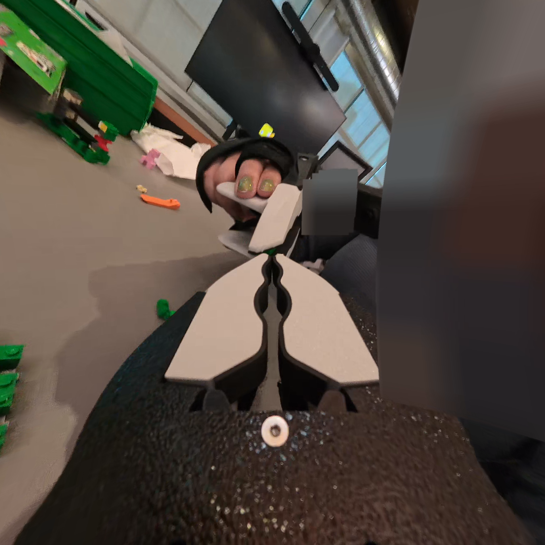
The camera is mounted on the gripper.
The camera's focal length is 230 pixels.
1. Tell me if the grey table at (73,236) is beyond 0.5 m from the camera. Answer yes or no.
No.
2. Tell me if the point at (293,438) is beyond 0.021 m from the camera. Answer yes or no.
Yes.
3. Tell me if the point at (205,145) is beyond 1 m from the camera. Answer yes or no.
No.
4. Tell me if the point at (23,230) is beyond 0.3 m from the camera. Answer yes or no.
No.
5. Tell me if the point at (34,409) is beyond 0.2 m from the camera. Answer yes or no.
No.
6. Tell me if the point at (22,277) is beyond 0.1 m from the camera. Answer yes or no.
Yes.
